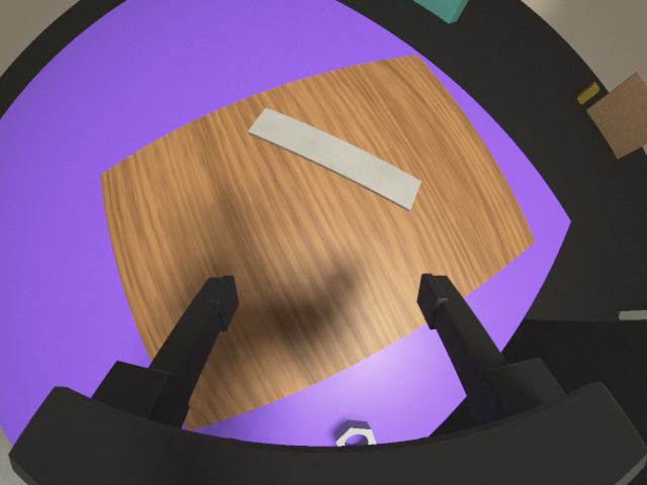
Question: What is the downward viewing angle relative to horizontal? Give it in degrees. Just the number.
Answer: 78

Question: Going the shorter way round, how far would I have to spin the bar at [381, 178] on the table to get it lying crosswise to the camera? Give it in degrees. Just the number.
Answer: 27

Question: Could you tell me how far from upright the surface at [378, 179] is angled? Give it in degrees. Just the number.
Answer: 90

